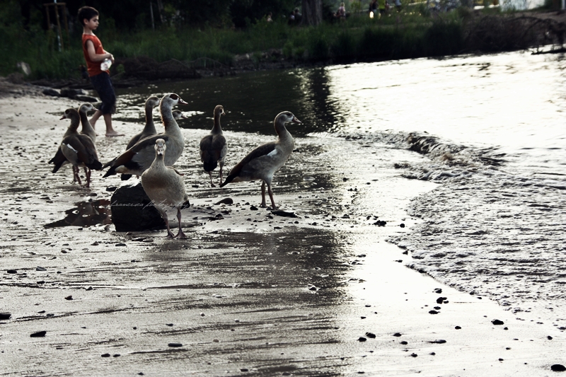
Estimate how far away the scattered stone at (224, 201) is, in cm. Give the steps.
Edges: (214, 203), (232, 204)
Real size: about 22.5 cm
Size in pixels = sqrt((232 - 214)^2 + (204 - 203)^2) = 18 px
Focal length: about 670 px
Distance from the camera = focal length * real size / size in pixels = 670 * 22.5 / 18 = 837.5 cm
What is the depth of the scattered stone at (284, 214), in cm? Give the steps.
Edges: (270, 211), (297, 216)
Real size: about 30.8 cm
Size in pixels = sqrt((297 - 270)^2 + (216 - 211)^2) = 27 px
Distance from the camera = focal length * real size / size in pixels = 670 * 30.8 / 27 = 764.3 cm
